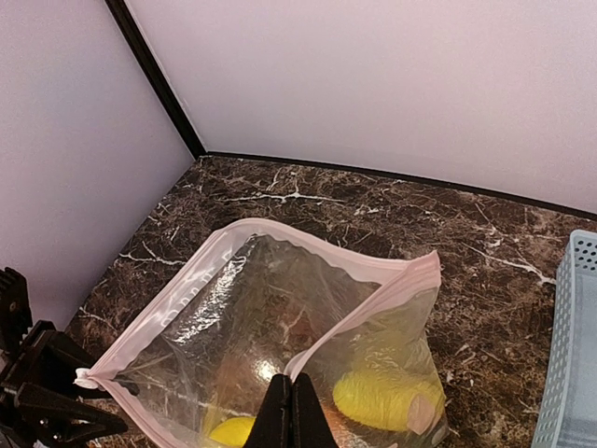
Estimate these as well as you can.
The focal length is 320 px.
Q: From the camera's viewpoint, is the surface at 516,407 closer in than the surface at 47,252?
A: Yes
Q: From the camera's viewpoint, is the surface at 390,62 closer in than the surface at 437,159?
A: Yes
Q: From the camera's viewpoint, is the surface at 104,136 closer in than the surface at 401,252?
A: No
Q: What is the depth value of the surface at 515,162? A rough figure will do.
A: 45 centimetres
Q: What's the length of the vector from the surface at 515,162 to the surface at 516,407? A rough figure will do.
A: 38 centimetres
